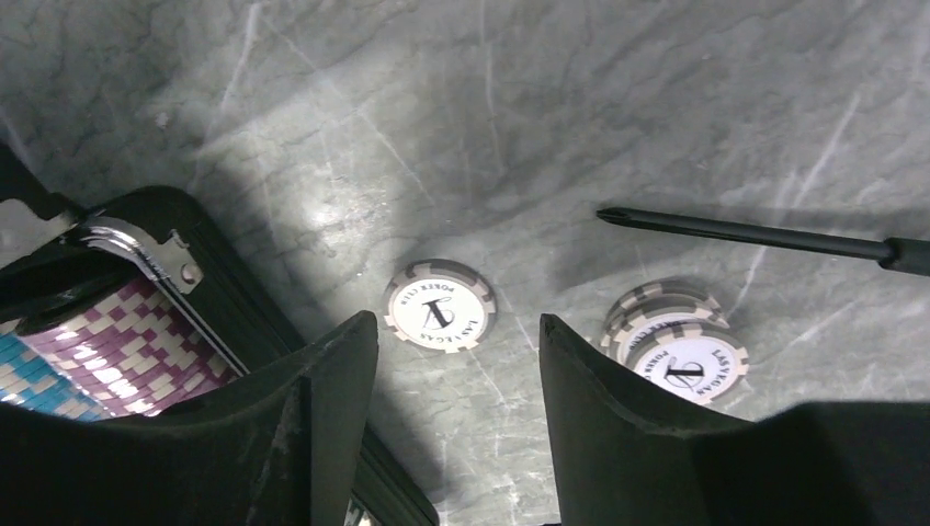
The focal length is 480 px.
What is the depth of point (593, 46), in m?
0.116
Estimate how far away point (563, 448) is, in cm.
10.2
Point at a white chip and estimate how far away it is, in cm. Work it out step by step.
Position in the image: (440, 300)
Opposite edges: (385, 295), (496, 315)
Size in pixels = √((496 - 385)² + (315 - 295)²) = 113 px
Actual size ≈ 4.0 cm
Distance = focal length × actual size / size in pixels = 480 × 4.0 / 113 = 17.0 cm
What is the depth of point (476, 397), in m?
0.197
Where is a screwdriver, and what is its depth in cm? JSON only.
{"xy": [899, 254], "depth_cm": 13.0}
